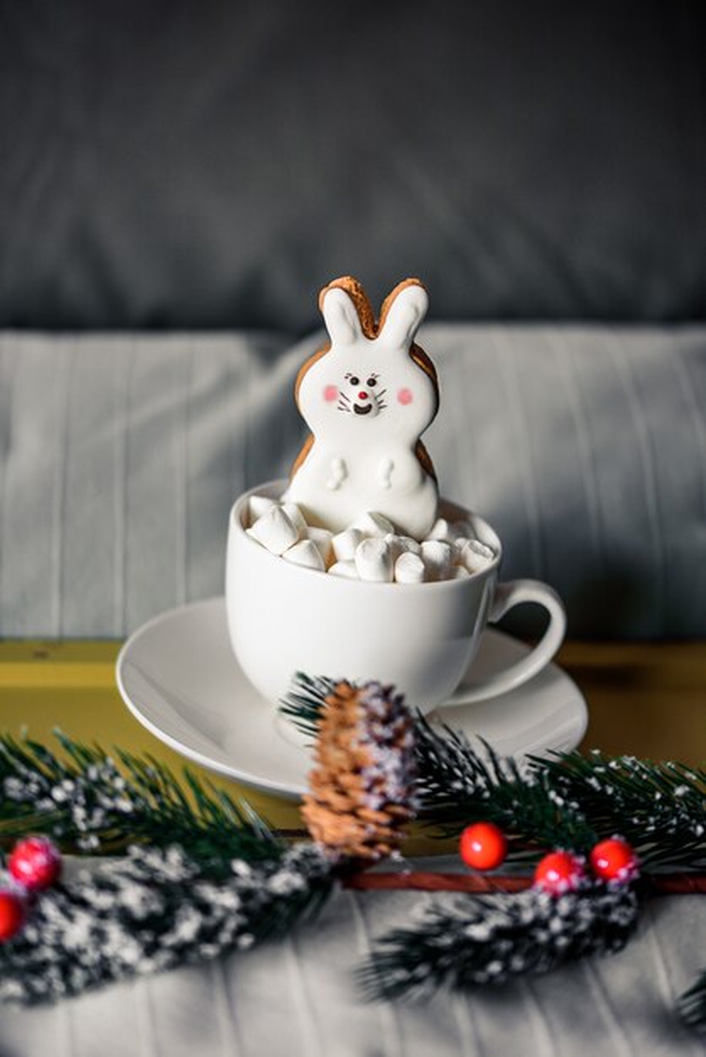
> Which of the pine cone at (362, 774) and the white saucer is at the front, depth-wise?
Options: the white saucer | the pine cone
the pine cone
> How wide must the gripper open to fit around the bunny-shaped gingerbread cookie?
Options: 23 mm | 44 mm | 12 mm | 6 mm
44 mm
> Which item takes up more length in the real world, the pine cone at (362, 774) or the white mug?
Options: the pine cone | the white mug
the white mug
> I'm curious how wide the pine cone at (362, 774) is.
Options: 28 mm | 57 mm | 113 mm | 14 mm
28 mm
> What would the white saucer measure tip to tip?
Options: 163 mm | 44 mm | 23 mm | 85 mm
163 mm
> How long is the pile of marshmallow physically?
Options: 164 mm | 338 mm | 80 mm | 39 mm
80 mm
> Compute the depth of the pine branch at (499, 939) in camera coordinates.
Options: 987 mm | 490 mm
490 mm
